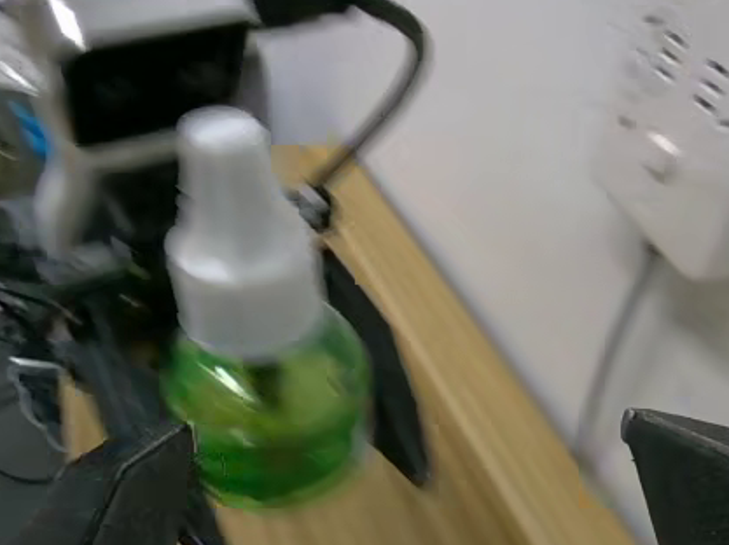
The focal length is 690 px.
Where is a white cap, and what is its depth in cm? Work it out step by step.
Location: (243, 262)
Edges: (166, 250), (301, 220)
Span in pixels = √((301 − 166)² + (250 − 220)²) = 138 px
Actual span ≈ 2.5 cm
Distance = focal length × actual span / span in pixels = 690 × 2.5 / 138 = 12.5 cm
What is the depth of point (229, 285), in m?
0.118
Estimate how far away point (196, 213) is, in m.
0.115
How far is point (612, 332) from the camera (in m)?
0.361
